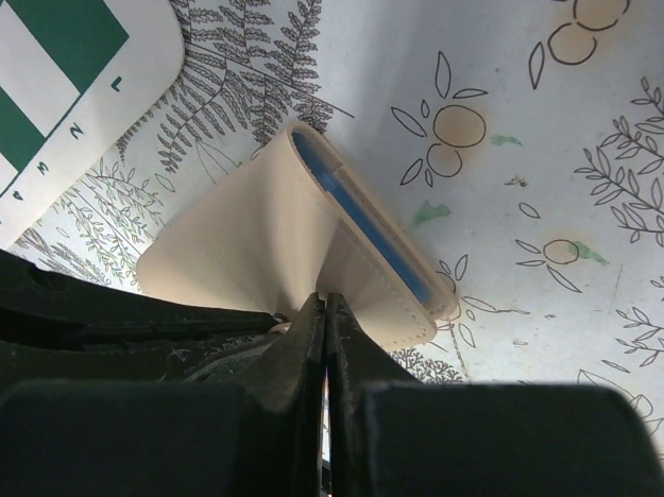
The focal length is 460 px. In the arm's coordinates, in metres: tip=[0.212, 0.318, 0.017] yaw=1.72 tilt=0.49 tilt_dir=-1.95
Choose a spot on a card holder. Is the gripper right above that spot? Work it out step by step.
Card holder: at (247, 232)
Going straight down, the gripper lands at: (344, 278)
Error right in the picture ~ -0.031 m
Error up in the picture ~ 0.019 m
Picture right, in the arm's axes = (cos(yaw), sin(yaw)) = (cos(1.72), sin(1.72)) = (-0.149, 0.989)
Picture up, in the arm's axes = (-sin(yaw), cos(yaw)) = (-0.989, -0.149)
Move = error right * picture right + error up * picture up = -0.031 * (-0.149, 0.989) + 0.019 * (-0.989, -0.149) = (-0.014, -0.033) m
Goal = tip + move = (0.212, 0.318) + (-0.014, -0.033) = (0.198, 0.285) m
Distance to move = sqrt((-0.014)**2 + (-0.033)**2) = 0.036 m
Lined up (within 0.02 m)? 0.036 >= 0.02, so no
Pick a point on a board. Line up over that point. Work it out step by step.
Board: at (2, 83)
Going straight down, the gripper lands at: (344, 278)
Error right in the picture ~ -0.144 m
Error up in the picture ~ 0.052 m
Picture right, in the arm's axes = (cos(yaw), sin(yaw)) = (cos(1.72), sin(1.72)) = (-0.149, 0.989)
Picture up, in the arm's axes = (-sin(yaw), cos(yaw)) = (-0.989, -0.149)
Move = error right * picture right + error up * picture up = -0.144 * (-0.149, 0.989) + 0.052 * (-0.989, -0.149) = (-0.030, -0.150) m
Goal = tip + move = (0.212, 0.318) + (-0.030, -0.150) = (0.182, 0.168) m
Distance to move = sqrt((-0.030)**2 + (-0.150)**2) = 0.153 m
Lined up already (within 0.02 m)? 0.153 >= 0.02, so no
